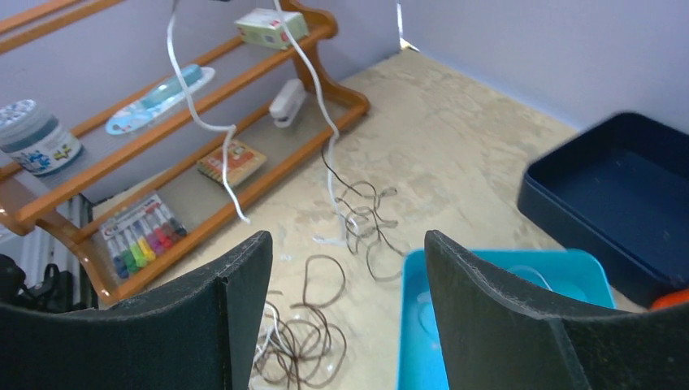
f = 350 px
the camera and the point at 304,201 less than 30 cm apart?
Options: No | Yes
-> No
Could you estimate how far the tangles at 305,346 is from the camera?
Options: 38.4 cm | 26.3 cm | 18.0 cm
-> 38.4 cm
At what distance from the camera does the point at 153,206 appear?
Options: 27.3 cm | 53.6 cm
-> 53.6 cm
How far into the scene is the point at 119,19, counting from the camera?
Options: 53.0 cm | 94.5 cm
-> 53.0 cm
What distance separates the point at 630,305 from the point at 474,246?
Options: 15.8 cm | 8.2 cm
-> 15.8 cm
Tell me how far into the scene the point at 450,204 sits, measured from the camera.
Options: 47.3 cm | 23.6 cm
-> 47.3 cm
